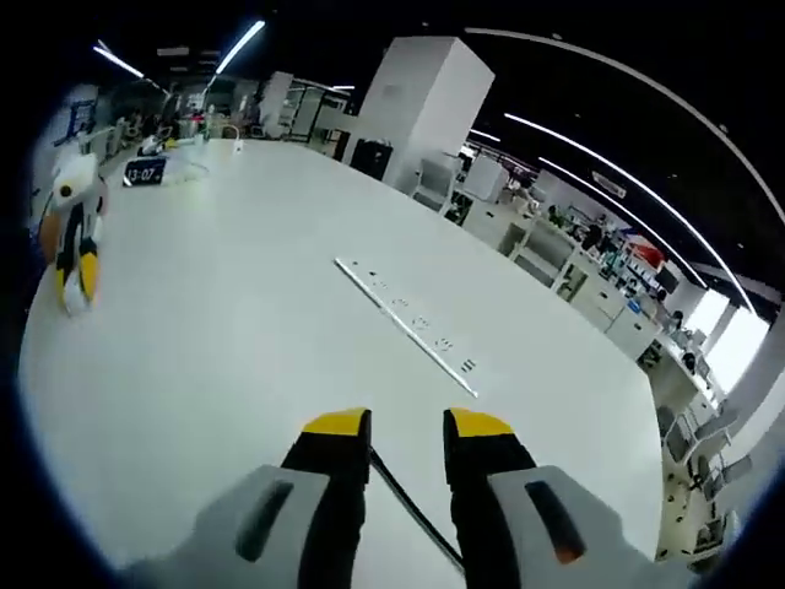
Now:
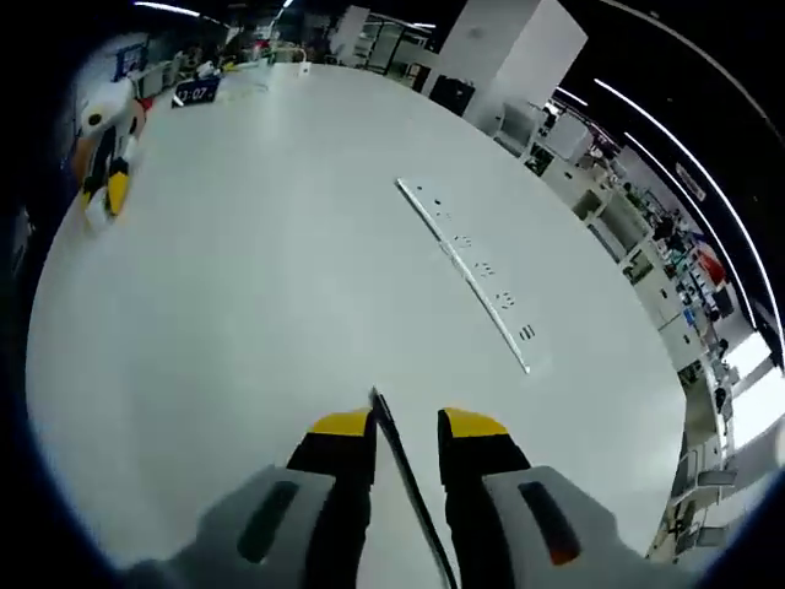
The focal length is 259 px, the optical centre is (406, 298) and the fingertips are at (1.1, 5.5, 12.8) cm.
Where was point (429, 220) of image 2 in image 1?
[368, 291]
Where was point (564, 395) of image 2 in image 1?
[515, 407]
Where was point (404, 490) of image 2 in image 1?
[396, 499]
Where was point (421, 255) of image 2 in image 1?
[366, 322]
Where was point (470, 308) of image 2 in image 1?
[412, 357]
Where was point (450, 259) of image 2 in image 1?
[391, 321]
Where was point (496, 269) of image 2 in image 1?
[431, 320]
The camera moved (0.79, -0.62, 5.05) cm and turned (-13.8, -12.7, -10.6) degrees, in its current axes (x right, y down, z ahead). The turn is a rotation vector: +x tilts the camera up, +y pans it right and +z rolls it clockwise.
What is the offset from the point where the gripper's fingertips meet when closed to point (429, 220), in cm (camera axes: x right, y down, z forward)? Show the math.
Match in image 1: (368, 291)
Lens distortion: small
Corrected for the turn = (368, 291) rotated by (13.8, 12.7, 10.6) degrees = (433, 226)
Disparity in y = 226 − 220 = 6 px, too small to triangulate
Estimated depth ≈ 30.5 cm
Right of the camera ≈ 2.8 cm
Down from the camera ≈ -9.6 cm
Offset = (right, down, depth) − fingertips = (2.8, -9.6, 30.5) − (1.1, 5.5, 12.8) = (1.7, -15.1, 17.7) cm
Would closing now pinch that exact spot? no
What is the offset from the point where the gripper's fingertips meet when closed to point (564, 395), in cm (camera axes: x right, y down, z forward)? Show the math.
Match in image 1: (515, 407)
Lens distortion: significant, but it mostly cancels in the depth
Corrected for the turn = (515, 407) rotated by (13.8, 12.7, 10.6) degrees = (560, 371)
Disparity in y = 371 − 395 = -24 px
Pixels from centre = 371 − 298 = 73 px
Depth = (focal length × move down − pixels from centre × move ahead) ÷ disparity = (259 × (-0.62) − 73 × 5.05) ÷ (-24) = (-160.58 − 368.65) ÷ (-24) = -529.23 ÷ (-24) = 22.1 cm
Right of the camera ≈ 16.6 cm
Down from the camera ≈ 10.2 cm
Offset = (right, down, depth) − fingertips = (16.6, 10.2, 22.1) − (1.1, 5.5, 12.8) = (15.5, 4.7, 9.3) cm
Would closing now pinch that exact spot? no
